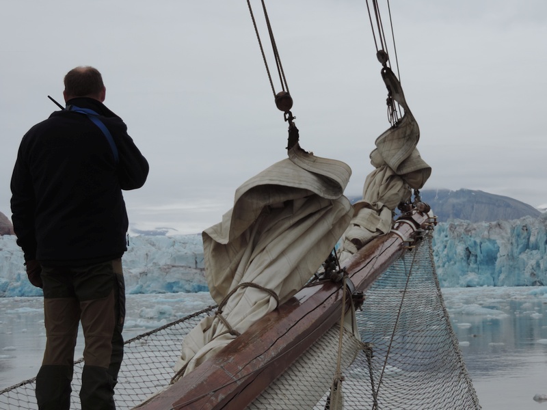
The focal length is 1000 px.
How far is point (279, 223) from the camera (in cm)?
535.6
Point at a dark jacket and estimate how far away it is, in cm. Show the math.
Position in the image: (74, 187)
Opposite edges: (57, 264), (93, 100)
Span in pixels = sqrt((93 - 57)^2 + (264 - 100)^2) = 168 px
Physical span ≈ 72.0 cm
Depth = focal length * physical span / span in pixels = 1000 * 72.0 / 168 = 428.6 cm
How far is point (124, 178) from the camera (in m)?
4.437
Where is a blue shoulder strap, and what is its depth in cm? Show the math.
Position in the image: (99, 125)
Opposite edges: (74, 105), (119, 161)
Span in pixels = sqrt((119 - 74)^2 + (161 - 105)^2) = 72 px
Physical span ≈ 31.0 cm
Depth = focal length * physical span / span in pixels = 1000 * 31.0 / 72 = 430.6 cm
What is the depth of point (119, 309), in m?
4.386
